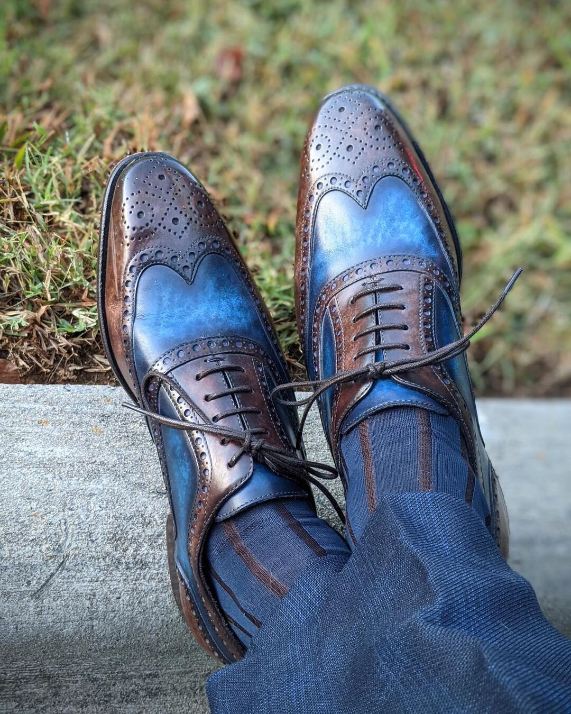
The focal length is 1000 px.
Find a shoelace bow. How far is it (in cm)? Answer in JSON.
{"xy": [383, 366], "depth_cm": 52.0}
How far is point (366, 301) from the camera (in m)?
0.550
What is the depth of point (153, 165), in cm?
55.1
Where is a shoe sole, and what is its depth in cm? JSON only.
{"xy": [118, 376], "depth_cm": 55.4}
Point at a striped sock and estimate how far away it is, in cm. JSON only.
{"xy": [405, 463], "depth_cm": 49.7}
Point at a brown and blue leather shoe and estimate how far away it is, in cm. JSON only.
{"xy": [195, 367], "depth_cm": 53.9}
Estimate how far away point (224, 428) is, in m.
0.515
